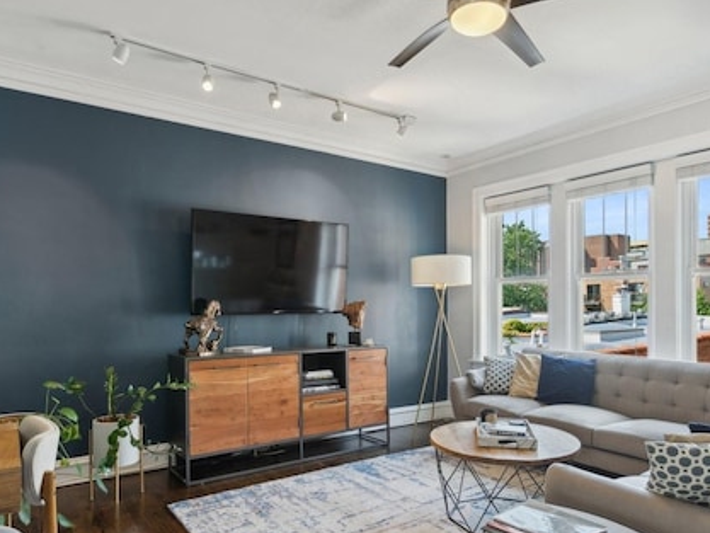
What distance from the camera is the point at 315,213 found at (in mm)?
4793

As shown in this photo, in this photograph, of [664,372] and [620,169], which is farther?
[620,169]

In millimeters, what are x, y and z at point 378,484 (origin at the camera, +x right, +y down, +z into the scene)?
(164, 1458, 3391)

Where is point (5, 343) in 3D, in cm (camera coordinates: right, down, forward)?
(-221, 50, 346)

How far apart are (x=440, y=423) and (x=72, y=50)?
4331mm

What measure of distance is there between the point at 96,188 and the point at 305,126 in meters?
1.73

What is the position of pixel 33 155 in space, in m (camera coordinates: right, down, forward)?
(-2.09, -0.71, 3.64)

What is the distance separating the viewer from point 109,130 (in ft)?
12.8

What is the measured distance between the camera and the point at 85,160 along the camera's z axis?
380 centimetres

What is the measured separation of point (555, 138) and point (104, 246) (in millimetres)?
3740

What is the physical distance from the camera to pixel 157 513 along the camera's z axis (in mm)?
3053

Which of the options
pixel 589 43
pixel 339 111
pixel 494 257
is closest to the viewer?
pixel 589 43

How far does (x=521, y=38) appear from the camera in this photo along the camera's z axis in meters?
2.54

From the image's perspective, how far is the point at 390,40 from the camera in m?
3.15

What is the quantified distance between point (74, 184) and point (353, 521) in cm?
288

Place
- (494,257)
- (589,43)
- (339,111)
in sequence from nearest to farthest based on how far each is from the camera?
(589,43) < (339,111) < (494,257)

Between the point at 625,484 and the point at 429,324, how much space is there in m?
3.70

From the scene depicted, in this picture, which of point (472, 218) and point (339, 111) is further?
point (472, 218)

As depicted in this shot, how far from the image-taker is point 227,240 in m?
4.08

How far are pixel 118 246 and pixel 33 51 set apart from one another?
1.27 metres

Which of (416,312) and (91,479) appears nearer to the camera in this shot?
(91,479)

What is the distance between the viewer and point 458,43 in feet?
10.4

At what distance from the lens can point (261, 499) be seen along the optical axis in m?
3.18
